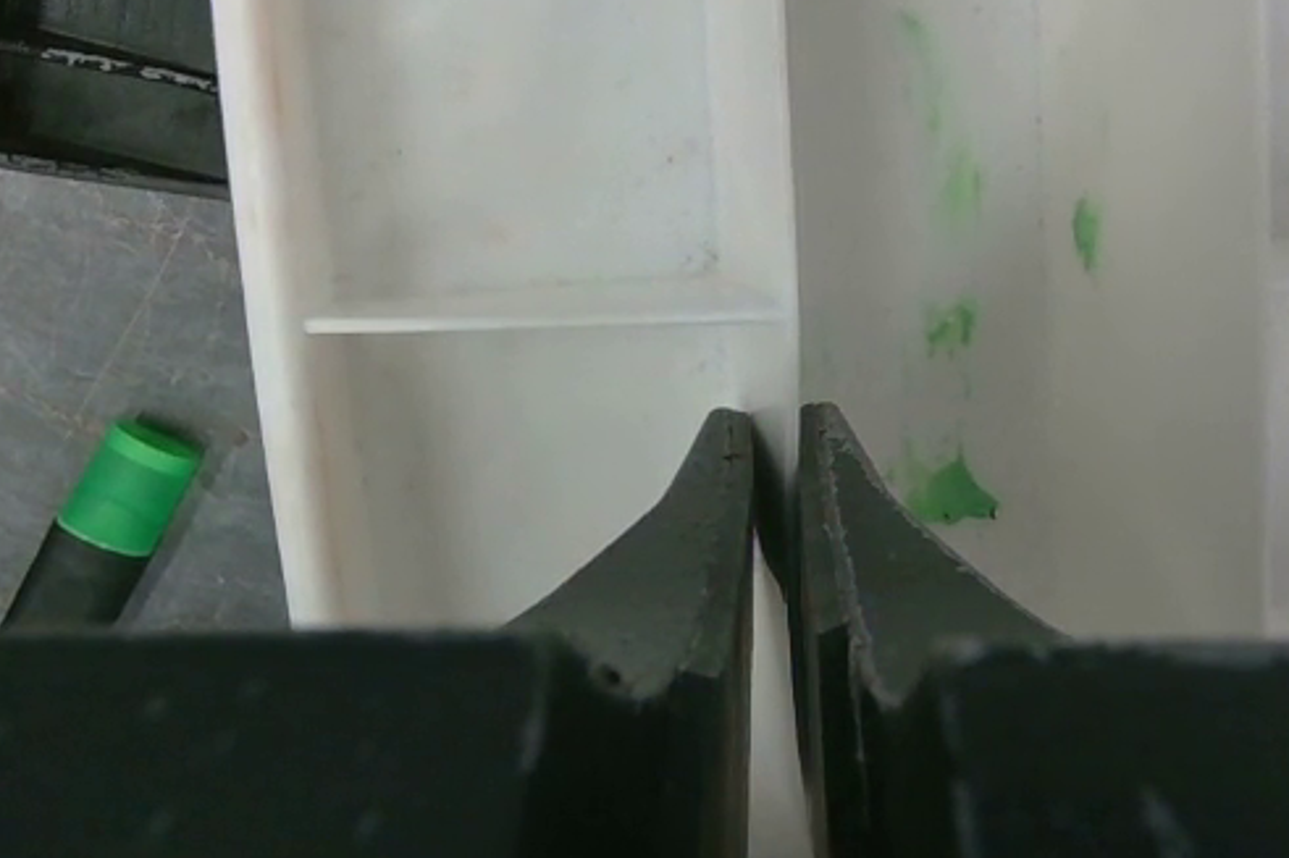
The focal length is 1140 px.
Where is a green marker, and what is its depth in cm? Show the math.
Position in the image: (122, 505)
Edge pixels: (59, 515), (148, 561)
Apparent size = √((148 − 59)² + (561 − 515)²) = 100 px
Real size ≈ 2.7 cm
Depth = focal length × real size ÷ apparent size = 1140 × 2.7 ÷ 100 = 30.8 cm
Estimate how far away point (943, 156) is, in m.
0.183
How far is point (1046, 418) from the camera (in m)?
0.191
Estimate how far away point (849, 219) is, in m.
0.181
